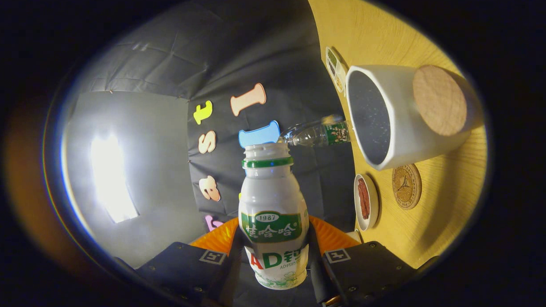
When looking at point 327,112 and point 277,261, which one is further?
point 327,112

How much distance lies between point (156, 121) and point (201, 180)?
86.1cm

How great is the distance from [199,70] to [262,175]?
1.17 metres

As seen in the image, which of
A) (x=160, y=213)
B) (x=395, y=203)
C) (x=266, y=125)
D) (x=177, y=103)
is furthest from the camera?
(x=177, y=103)

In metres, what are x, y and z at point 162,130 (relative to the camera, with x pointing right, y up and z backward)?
(-1.128, 0.281, -1.157)

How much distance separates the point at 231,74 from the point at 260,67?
0.22 metres

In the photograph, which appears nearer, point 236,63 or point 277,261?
point 277,261

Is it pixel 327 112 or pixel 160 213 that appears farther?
pixel 160 213

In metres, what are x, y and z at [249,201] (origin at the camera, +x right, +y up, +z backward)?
(-0.016, -0.038, -0.093)

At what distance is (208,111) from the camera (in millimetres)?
1090

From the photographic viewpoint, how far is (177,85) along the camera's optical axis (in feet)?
3.05

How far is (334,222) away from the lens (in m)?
0.62

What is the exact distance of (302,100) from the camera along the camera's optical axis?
0.74m

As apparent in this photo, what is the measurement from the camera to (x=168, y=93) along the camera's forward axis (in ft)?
3.27

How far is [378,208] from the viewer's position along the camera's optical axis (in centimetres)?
22.9

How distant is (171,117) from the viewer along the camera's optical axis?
1225 mm

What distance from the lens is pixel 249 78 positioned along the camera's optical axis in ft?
2.86

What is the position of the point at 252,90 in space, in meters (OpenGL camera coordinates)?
(-0.140, 0.491, -0.893)

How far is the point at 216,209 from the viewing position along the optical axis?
1.05 m

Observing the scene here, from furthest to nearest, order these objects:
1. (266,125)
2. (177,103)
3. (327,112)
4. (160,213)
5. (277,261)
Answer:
(177,103) > (160,213) > (266,125) > (327,112) > (277,261)

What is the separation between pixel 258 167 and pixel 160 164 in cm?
152.3

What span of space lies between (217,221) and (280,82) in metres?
1.29

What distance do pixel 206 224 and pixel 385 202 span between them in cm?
141.6
